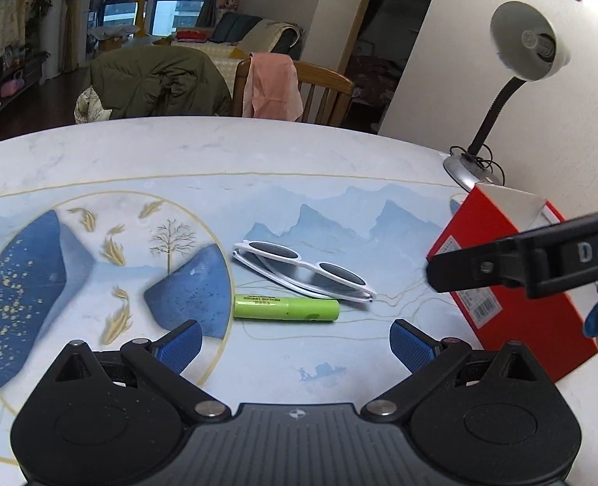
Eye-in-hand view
The direct distance between the table at (260, 156) and the sofa at (257, 31) works out to 2.076 m.
The distance between the lens and the wooden chair at (322, 89) is 1.054 m.
The range from the camera to the table at (260, 156) is 0.389 m.
